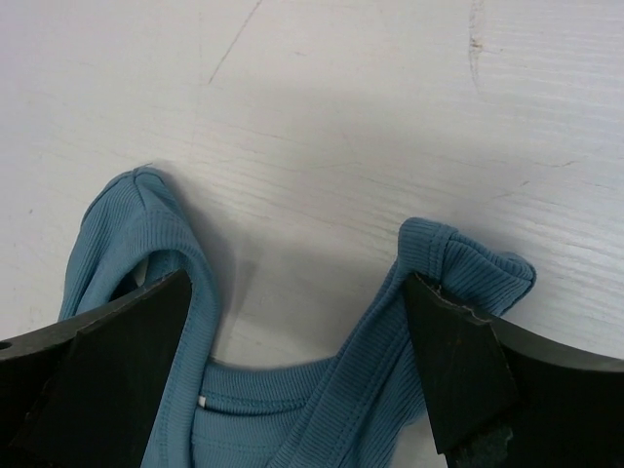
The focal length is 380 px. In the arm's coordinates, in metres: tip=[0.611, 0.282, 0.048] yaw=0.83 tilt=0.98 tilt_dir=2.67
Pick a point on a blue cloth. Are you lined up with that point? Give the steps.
Blue cloth: pixel (334, 411)
Going straight down, the gripper lands at: (315, 279)
Gap right in the image ≈ 0.012 m
Gap up in the image ≈ -0.053 m
Image right, in the arm's axes = (cos(yaw), sin(yaw)) = (cos(0.83), sin(0.83)) = (0.675, 0.738)
Image up, in the arm's axes = (-sin(yaw), cos(yaw)) = (-0.738, 0.675)
Move = gap right × image right + gap up × image up = 0.012 × (0.675, 0.738) + (-0.053) × (-0.738, 0.675) = (0.047, -0.027) m
New position = tip + move = (0.611, 0.282) + (0.047, -0.027) = (0.658, 0.255) m
Length of the move = √(0.047² + (-0.027)²) = 0.054 m
Lined up (within 0.02 m)? 0.054 ≥ 0.02, so no
